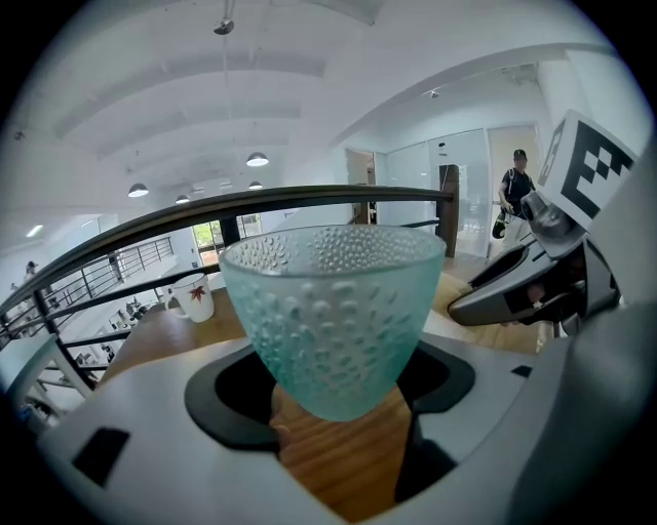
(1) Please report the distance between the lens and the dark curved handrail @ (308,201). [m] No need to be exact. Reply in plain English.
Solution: I'd say 0.6 m.
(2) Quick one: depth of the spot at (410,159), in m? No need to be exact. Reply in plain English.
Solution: I'd say 3.1 m.
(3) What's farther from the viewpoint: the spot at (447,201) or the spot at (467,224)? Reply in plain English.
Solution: The farther one is the spot at (467,224).
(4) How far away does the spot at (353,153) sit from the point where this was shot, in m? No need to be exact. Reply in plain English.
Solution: It's roughly 3.2 m from the lens.
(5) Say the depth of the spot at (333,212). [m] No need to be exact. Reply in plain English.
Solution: Approximately 2.3 m.
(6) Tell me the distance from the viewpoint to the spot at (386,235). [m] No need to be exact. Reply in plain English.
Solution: Looks like 0.1 m.
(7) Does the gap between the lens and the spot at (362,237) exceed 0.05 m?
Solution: Yes.
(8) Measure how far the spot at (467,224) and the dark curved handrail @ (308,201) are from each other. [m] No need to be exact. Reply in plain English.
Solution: Best guess: 3.5 m.
